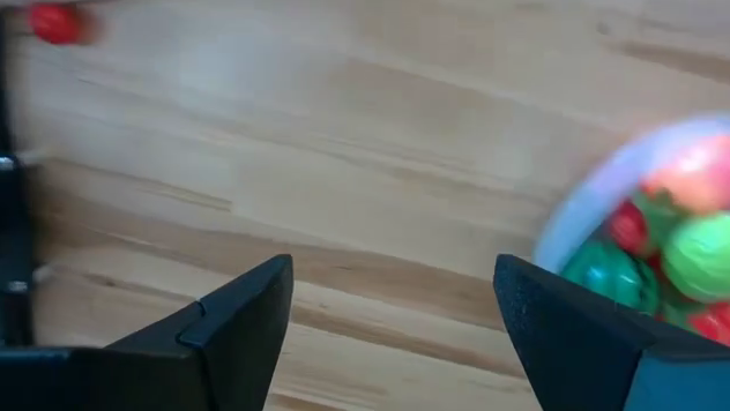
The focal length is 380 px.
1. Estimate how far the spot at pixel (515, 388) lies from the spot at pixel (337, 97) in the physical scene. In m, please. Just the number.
0.297
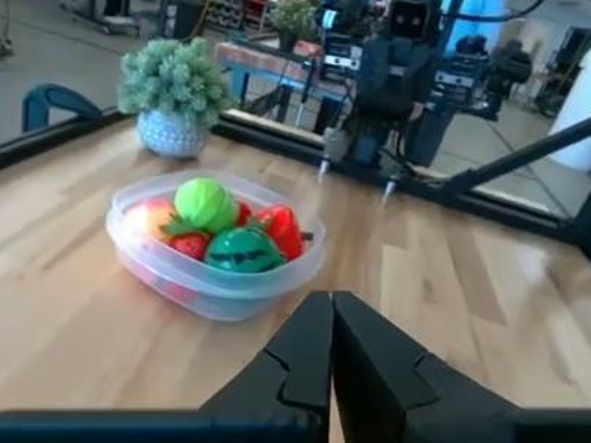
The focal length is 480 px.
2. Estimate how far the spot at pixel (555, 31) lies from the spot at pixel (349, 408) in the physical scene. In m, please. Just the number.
5.164
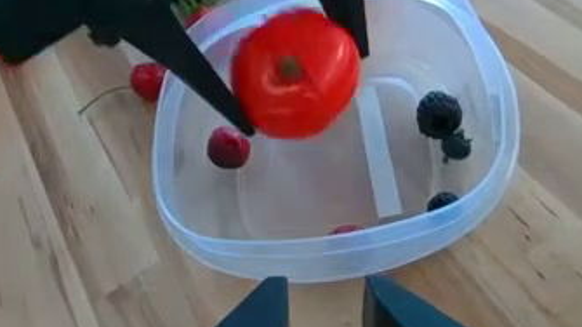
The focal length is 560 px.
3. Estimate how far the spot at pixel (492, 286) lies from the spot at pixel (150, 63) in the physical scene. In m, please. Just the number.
0.248
